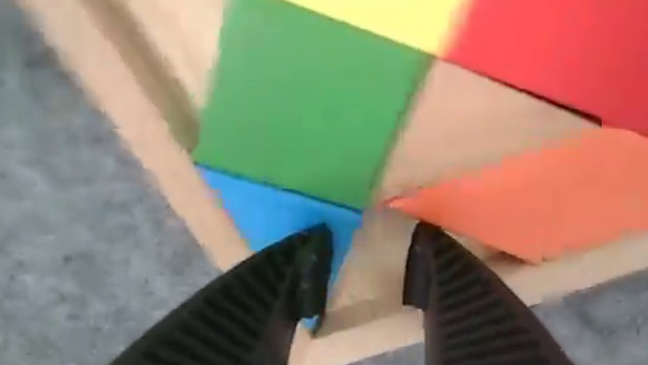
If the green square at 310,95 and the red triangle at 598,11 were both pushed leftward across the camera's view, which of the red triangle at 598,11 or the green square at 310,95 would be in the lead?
The green square
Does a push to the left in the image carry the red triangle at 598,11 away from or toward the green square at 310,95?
Toward
